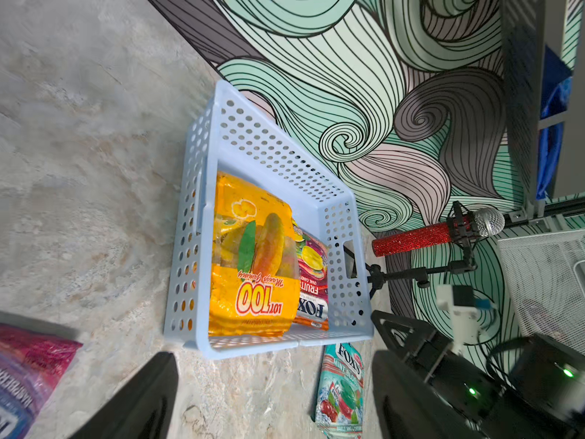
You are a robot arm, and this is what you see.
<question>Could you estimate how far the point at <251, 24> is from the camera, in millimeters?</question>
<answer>The depth is 367 millimeters.</answer>
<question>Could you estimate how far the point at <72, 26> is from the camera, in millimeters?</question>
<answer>The depth is 231 millimeters.</answer>
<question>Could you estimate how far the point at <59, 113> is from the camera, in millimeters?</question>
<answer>The depth is 204 millimeters.</answer>
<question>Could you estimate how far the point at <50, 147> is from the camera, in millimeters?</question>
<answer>The depth is 193 millimeters.</answer>
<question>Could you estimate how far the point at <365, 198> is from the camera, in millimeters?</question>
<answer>The depth is 715 millimeters.</answer>
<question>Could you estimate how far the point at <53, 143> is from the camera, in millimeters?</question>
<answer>The depth is 195 millimeters.</answer>
